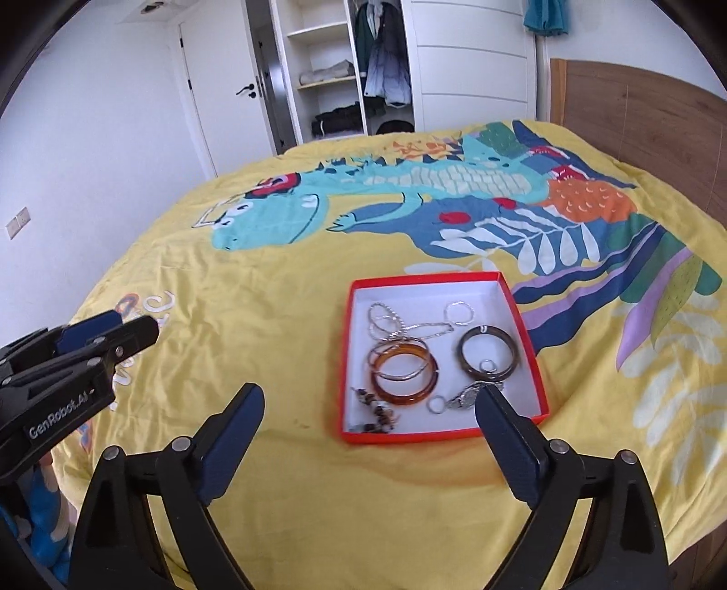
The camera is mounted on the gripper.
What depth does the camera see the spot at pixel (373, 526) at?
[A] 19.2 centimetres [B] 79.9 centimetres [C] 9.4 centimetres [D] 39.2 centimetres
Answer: A
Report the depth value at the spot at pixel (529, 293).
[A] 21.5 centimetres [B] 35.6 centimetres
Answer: B
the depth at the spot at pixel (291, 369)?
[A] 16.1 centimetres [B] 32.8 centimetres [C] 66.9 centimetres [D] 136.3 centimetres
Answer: B
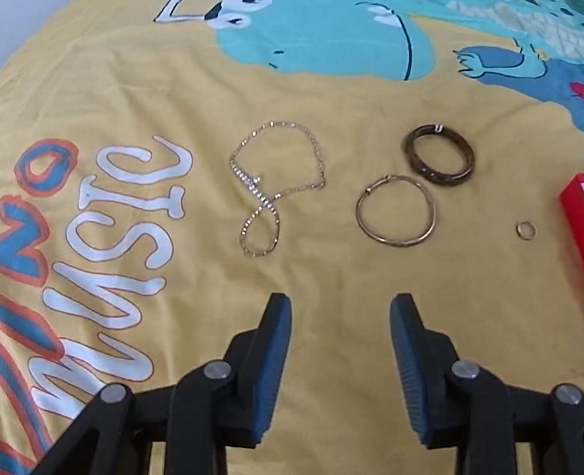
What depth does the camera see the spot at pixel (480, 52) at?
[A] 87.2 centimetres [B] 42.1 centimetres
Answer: B
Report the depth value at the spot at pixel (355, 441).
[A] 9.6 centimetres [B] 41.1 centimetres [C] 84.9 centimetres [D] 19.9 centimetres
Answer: D
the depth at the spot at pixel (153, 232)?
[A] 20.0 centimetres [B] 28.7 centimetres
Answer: B
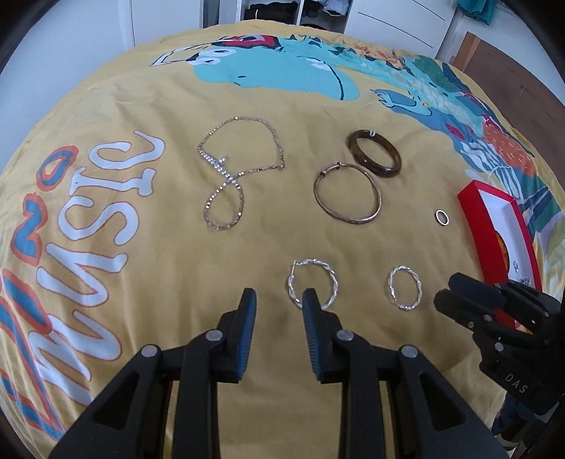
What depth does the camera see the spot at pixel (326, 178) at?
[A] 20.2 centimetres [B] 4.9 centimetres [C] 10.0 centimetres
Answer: A
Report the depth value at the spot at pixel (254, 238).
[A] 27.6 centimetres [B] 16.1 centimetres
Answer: B
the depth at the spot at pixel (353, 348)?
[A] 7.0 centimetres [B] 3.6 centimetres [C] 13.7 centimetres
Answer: A
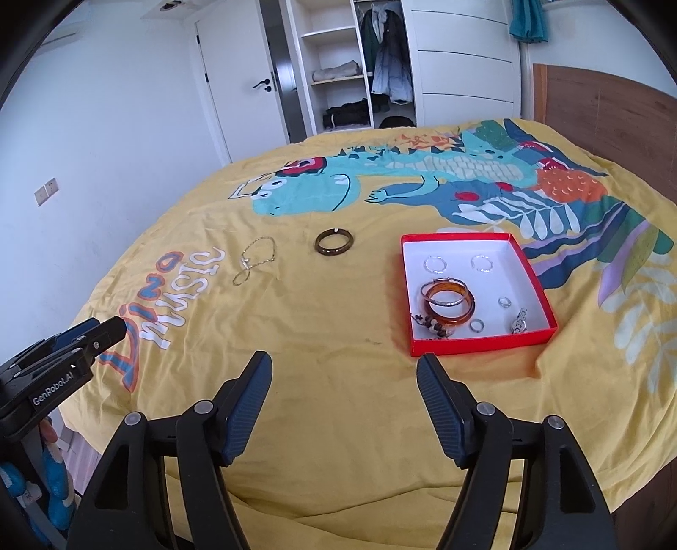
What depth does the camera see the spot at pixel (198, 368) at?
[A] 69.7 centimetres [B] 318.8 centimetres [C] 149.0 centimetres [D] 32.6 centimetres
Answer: D
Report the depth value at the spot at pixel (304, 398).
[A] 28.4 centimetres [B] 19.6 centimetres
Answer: A
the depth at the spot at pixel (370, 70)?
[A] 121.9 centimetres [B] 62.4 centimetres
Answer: A
